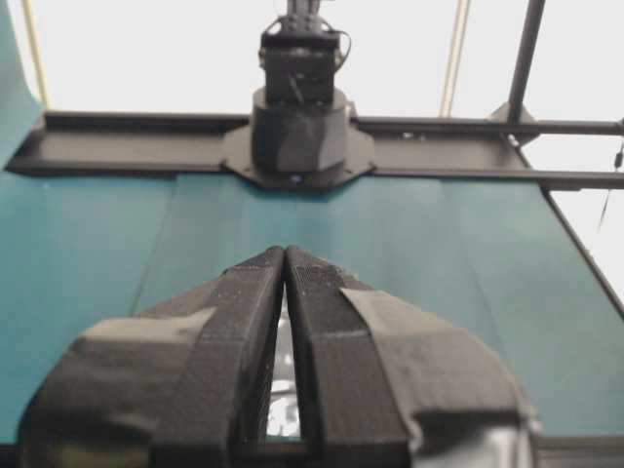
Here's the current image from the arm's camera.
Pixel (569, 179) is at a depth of 88.3cm.
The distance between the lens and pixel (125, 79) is 119.5cm.
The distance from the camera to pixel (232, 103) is 119.4cm.
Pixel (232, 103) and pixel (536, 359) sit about 80.2cm from each other.
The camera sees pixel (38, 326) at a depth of 59.4cm.
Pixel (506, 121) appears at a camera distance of 105.0cm.
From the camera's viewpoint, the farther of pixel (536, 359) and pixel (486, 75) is pixel (486, 75).
